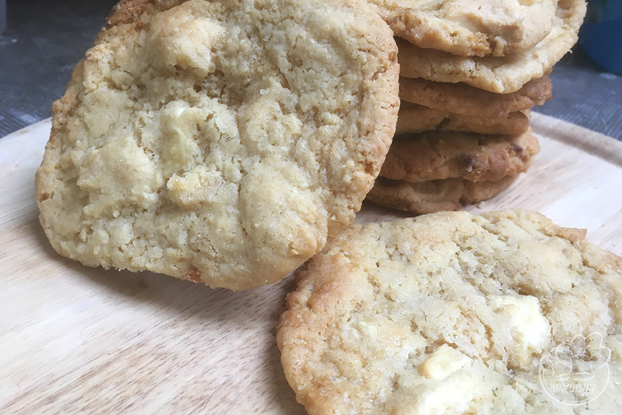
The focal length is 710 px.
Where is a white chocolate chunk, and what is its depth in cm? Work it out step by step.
Pixel: (442, 363)
Edge pixels: (418, 371), (466, 356)
Size in the image = √((466 - 418)² + (371 - 356)²) = 50 px
Physical size ≈ 1.2 cm
Distance = focal length · physical size / size in the image = 710 · 1.2 / 50 = 17.0 cm
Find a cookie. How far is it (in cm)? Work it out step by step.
Pixel: (458, 155)
Edge pixels: (385, 159), (538, 150)
Size in the image = √((538 - 385)² + (159 - 150)²) = 153 px
Physical size ≈ 5.2 cm
Distance = focal length · physical size / size in the image = 710 · 5.2 / 153 = 24.1 cm
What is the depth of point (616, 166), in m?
0.278
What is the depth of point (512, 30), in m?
0.200
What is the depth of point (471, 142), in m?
0.241
